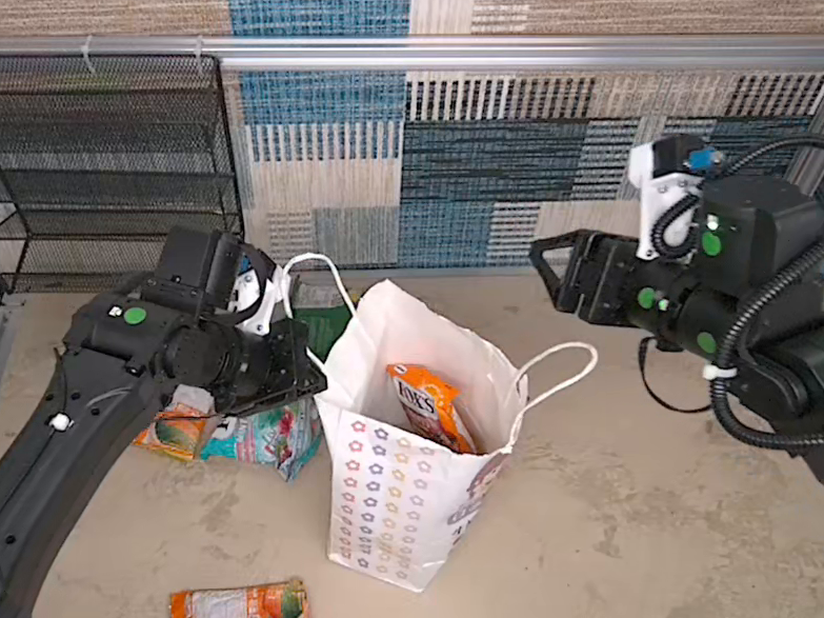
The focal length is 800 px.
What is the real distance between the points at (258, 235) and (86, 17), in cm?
38.9
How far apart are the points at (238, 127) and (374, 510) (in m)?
0.57
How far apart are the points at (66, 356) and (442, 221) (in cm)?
78.6
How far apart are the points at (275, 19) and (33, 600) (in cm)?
74.1
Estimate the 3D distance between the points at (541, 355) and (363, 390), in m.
0.19
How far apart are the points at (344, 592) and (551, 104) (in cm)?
68.9
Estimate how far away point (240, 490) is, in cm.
99.8
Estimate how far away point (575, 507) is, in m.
0.99
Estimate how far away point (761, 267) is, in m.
0.49
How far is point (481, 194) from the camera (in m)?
1.18
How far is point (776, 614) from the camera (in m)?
0.90
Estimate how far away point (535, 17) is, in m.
0.97
